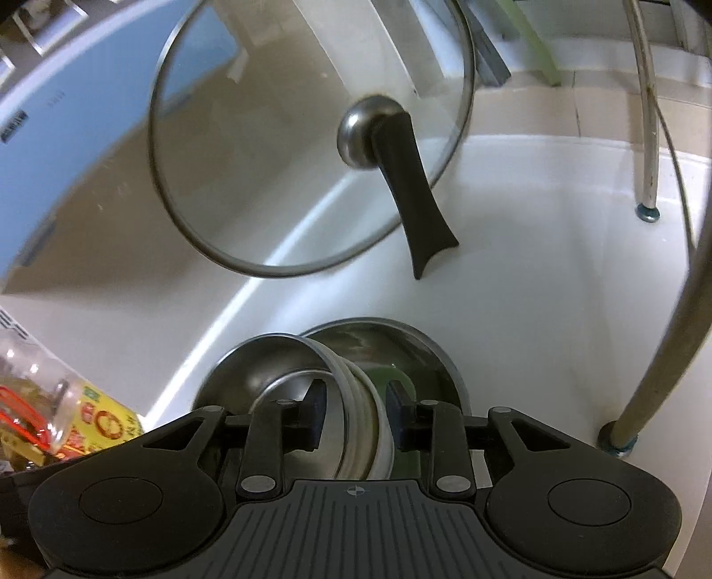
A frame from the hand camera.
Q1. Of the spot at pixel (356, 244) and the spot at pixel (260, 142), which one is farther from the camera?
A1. spot at pixel (356, 244)

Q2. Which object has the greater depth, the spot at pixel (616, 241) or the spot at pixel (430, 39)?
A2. spot at pixel (430, 39)

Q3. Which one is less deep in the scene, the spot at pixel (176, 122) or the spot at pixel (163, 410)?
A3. spot at pixel (176, 122)

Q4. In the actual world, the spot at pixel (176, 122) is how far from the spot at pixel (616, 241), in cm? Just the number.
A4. 43.9

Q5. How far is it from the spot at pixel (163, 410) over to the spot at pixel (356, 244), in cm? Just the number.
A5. 28.8

